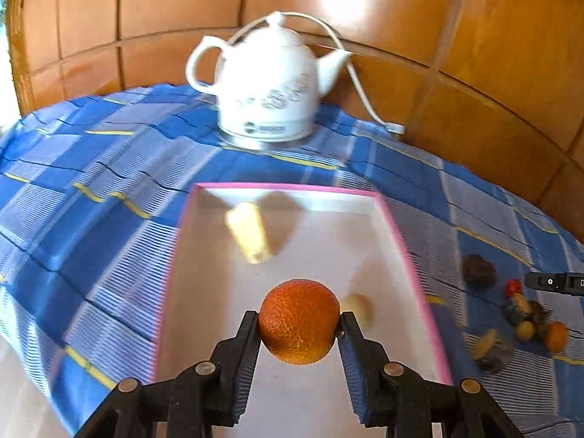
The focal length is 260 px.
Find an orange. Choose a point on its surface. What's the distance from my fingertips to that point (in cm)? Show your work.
Where the fingertips would meet: at (297, 318), depth ≈ 13.1 cm
Orange: at (299, 313), depth ≈ 10.3 cm
Forward = object depth − fingertip depth = 10.3 − 13.1 = -2.8 cm
Right of the fingertips ≈ 0.1 cm
Down from the fingertips ≈ -0.9 cm
Straight-line distance = √(forward² + right² + down²) = √((-2.8)² + 0.1² + (-0.9)²) = 2.9 cm
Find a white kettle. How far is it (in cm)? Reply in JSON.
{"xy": [270, 84], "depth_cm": 28.1}
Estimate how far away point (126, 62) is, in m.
0.459
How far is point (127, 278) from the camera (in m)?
0.192
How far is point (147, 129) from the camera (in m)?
0.328
